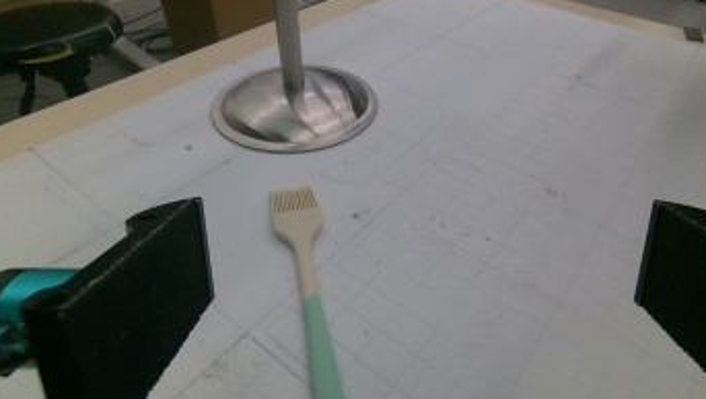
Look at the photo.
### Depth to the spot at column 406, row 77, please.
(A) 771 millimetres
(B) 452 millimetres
B

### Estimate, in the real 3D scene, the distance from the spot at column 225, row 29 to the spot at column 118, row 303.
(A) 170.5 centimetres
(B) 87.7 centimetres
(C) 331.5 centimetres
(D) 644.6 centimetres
A

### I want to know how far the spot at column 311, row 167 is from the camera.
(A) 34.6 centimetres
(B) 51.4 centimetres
A

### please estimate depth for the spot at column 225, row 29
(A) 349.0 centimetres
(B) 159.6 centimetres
B

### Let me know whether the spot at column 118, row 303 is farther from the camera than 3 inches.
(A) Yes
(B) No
B

